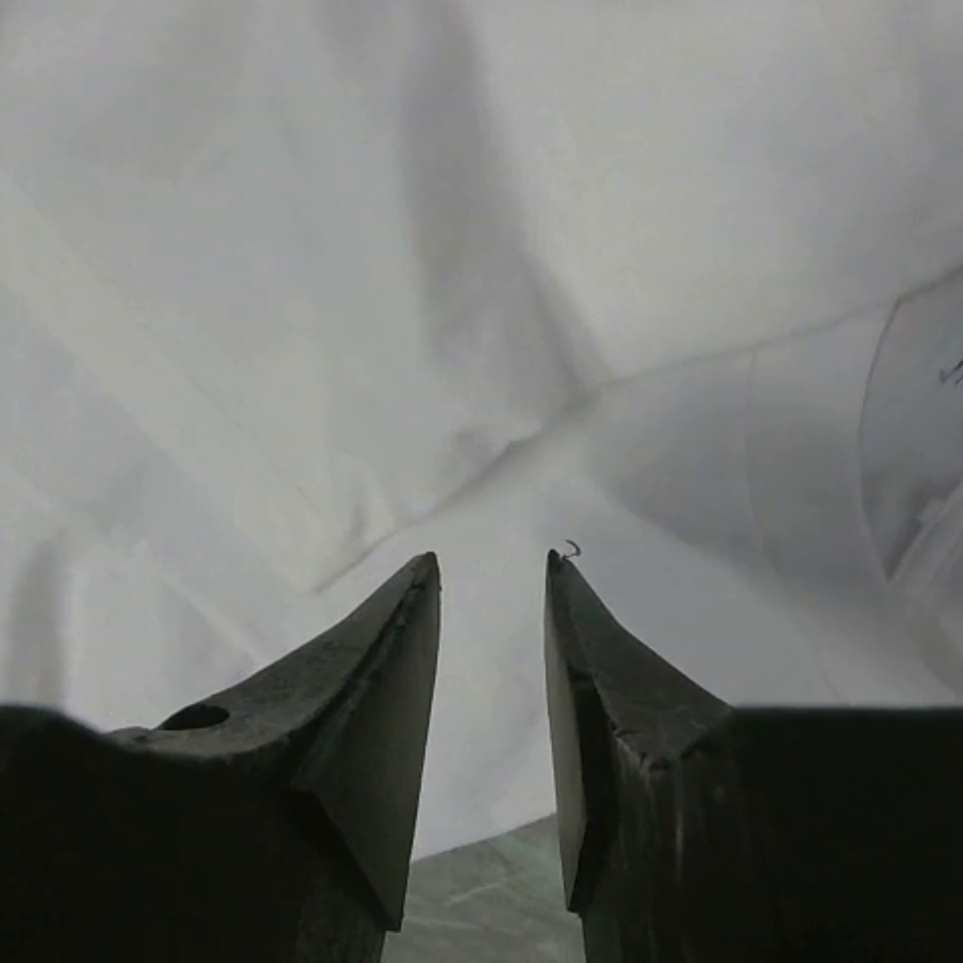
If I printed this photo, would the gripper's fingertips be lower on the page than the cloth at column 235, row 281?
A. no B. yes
B

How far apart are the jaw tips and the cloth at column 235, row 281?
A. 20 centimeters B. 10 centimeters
B

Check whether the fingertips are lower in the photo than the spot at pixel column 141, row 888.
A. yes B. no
B

